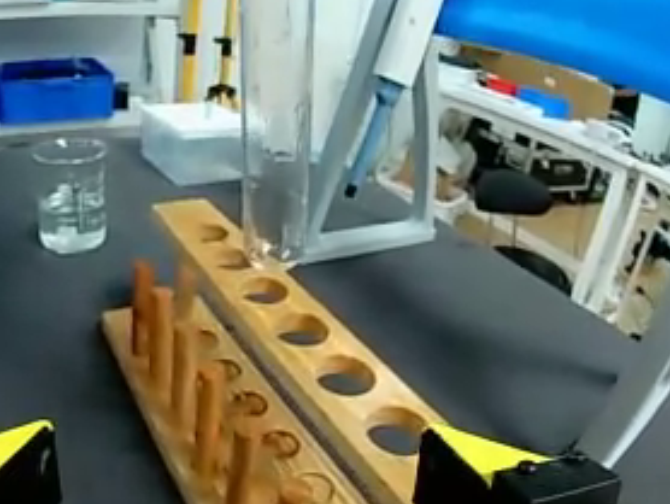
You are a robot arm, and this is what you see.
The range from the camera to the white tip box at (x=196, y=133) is 52.9 cm.
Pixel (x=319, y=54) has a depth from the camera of 271.2 cm.
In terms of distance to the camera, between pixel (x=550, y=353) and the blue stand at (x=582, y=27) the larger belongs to pixel (x=550, y=353).
